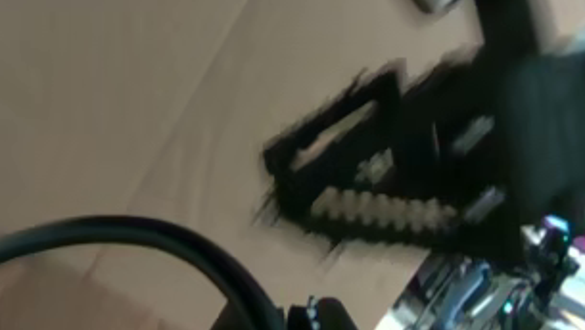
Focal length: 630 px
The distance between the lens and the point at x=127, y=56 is 80 centimeters.
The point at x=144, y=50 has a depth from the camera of 80 centimeters.
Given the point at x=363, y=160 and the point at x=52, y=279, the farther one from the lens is the point at x=52, y=279.
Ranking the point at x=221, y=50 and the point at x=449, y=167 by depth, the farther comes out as the point at x=221, y=50.
